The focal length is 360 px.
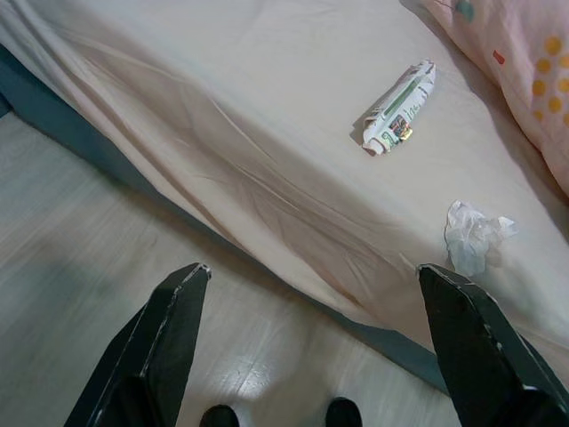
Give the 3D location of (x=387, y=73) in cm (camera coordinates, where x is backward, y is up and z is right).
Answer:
(-42.0, 15.7, 12.1)

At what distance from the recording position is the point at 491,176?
0.41 m

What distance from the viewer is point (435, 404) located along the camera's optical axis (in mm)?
737

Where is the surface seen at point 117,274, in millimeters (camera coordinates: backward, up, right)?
(-679, -123, -310)

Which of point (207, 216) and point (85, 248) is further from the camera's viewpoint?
point (85, 248)

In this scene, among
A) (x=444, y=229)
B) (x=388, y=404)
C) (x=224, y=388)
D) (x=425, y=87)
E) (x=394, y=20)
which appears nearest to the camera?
(x=444, y=229)

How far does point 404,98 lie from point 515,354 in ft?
1.23

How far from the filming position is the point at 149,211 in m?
0.73

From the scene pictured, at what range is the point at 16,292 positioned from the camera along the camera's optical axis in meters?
0.63

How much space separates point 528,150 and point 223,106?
1.205 ft

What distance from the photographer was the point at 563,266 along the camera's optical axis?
39.1 centimetres

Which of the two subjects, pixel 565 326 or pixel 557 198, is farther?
pixel 557 198

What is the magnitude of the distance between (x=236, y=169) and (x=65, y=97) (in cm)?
23.3

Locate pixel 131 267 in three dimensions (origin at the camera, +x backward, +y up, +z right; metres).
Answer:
(-0.688, -0.111, -0.289)

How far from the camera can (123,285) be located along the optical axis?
0.67 meters

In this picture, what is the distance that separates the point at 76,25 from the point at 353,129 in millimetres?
296

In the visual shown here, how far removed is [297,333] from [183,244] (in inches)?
11.25

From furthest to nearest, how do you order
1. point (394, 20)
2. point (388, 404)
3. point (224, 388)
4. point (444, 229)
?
point (388, 404), point (224, 388), point (394, 20), point (444, 229)

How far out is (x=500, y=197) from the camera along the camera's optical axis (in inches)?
15.73

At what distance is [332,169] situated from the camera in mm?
355

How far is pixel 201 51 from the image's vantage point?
0.36 m

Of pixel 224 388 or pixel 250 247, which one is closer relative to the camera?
pixel 250 247

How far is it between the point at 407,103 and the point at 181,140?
0.838 ft
